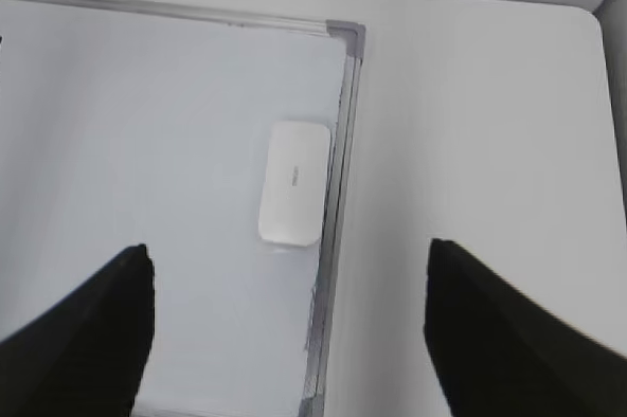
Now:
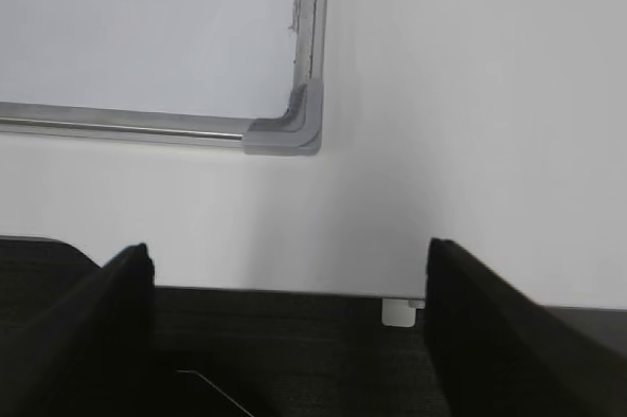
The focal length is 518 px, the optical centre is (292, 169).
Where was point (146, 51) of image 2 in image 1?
[198, 355]
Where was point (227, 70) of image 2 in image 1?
[255, 377]
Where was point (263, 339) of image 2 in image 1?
out of view
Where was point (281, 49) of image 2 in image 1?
[295, 364]
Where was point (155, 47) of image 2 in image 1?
[204, 351]
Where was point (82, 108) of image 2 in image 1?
[148, 402]
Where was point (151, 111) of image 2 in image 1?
[198, 408]
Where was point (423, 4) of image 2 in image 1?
[403, 328]
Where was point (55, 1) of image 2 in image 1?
hidden
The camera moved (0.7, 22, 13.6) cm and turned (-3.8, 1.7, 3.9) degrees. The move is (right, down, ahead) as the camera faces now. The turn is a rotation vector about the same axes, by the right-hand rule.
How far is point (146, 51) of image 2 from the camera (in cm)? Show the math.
Match in image 1: (198, 355)
Lens distortion: small
Corrected for the turn = (198, 355) rotated by (3.8, -1.7, -3.9) degrees = (196, 324)
Shift in y = 324 - 51 = 273 px
Pixels from centre = 324 - 169 = 155 px
Depth = (focal length * move down - pixels from centre * move ahead) / shift = (518 * 22 - 155 * 13.6) / 273 = (11396 - 2108) / 273 = 9288 / 273 = 34.0 cm
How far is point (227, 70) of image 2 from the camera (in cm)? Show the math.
Match in image 1: (255, 377)
Lens distortion: small
Corrected for the turn = (255, 377) rotated by (3.8, -1.7, -3.9) degrees = (253, 341)
Shift in y = 341 - 70 = 271 px
Pixels from centre = 341 - 169 = 172 px
Depth = (focal length * move down - pixels from centre * move ahead) / shift = (518 * 22 - 172 * 13.6) / 271 = (11396 - 2339.2) / 271 = 9056.8 / 271 = 33.4 cm
